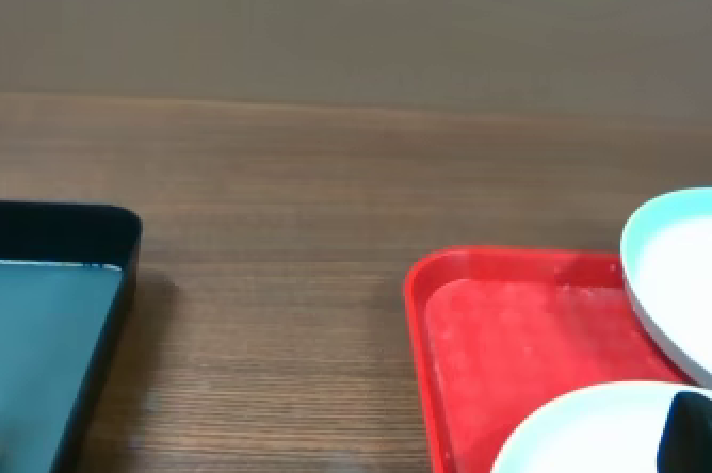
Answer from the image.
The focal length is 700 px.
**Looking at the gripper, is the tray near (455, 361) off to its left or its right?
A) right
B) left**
A

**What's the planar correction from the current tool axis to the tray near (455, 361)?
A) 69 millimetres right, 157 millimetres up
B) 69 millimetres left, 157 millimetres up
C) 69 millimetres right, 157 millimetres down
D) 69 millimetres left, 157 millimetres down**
C

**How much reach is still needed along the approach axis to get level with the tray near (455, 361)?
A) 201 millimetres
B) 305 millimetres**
A

